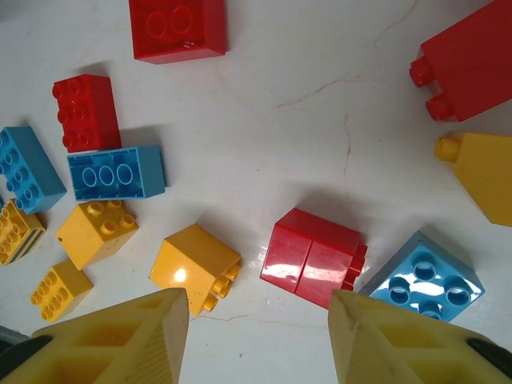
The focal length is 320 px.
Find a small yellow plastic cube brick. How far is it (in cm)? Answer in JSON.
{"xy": [194, 262], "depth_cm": 17.3}
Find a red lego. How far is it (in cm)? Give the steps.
Location: (465, 63)
Edges: (454, 25), (494, 105)
Apparent size = √((494 - 454)² + (105 - 25)²) = 89 px
Actual size ≈ 3.1 cm
Distance from the camera = focal length · actual size / apparent size = 320 · 3.1 / 89 = 11.1 cm
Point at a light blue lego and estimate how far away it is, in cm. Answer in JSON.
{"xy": [424, 280], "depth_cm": 13.5}
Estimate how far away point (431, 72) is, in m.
0.114
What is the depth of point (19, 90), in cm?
25.3
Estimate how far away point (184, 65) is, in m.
0.187
